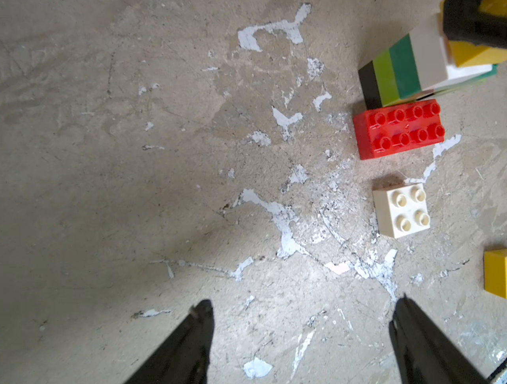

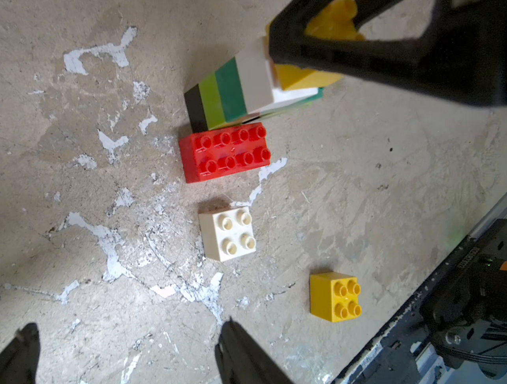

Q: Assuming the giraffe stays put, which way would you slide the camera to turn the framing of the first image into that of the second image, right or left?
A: Right.
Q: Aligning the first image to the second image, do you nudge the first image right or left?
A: Left.
